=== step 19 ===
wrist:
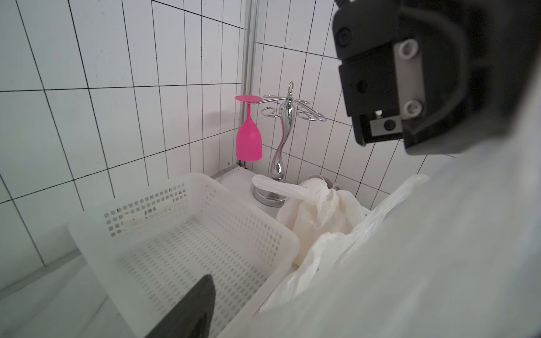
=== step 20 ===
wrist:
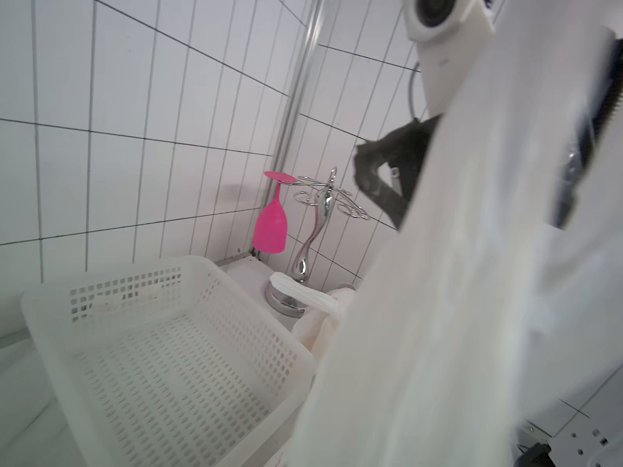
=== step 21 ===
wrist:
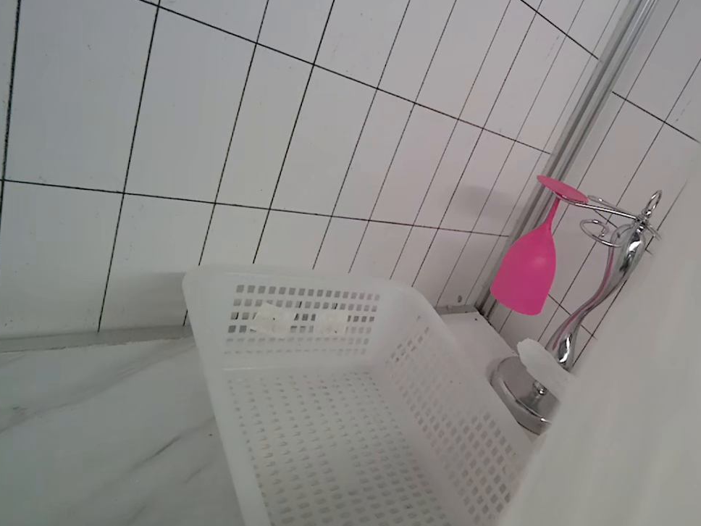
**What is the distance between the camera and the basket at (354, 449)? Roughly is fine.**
52 centimeters

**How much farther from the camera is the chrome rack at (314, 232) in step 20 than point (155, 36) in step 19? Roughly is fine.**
19 centimeters

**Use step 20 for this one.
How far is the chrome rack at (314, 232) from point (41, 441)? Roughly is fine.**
52 centimeters

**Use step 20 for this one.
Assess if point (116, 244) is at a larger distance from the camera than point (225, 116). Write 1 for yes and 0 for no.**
0

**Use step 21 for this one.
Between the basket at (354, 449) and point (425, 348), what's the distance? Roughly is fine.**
13 centimeters

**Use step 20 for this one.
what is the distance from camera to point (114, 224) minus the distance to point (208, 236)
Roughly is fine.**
-21 centimeters

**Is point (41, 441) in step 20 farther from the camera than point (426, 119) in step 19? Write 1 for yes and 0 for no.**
1

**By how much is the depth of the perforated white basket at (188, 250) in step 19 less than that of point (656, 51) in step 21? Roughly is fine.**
19 centimeters

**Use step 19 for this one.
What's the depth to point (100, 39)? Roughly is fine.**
39 centimeters

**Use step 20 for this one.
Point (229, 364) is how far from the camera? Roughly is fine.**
47 centimeters

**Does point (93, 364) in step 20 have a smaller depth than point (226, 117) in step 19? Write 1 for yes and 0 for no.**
1

